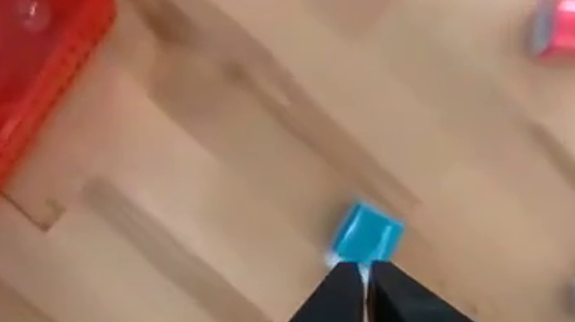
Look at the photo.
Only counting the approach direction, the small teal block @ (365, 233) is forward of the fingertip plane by 16.1 centimeters.
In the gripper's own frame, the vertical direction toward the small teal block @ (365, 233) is down.
